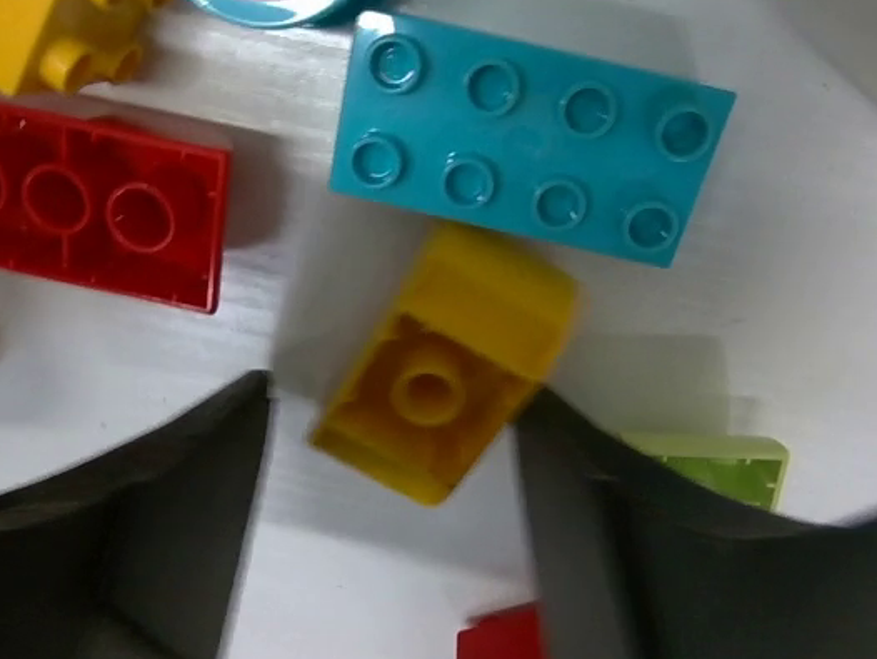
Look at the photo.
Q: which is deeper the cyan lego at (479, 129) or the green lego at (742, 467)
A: The green lego.
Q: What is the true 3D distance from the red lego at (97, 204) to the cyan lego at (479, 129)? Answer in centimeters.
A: ~7.0 centimeters.
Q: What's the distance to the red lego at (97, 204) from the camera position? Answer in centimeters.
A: ~11.9 centimeters.
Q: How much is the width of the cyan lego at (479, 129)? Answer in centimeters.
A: ~3.0 centimeters.
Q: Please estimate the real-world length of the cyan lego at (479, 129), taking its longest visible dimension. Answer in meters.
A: ~0.062 meters.
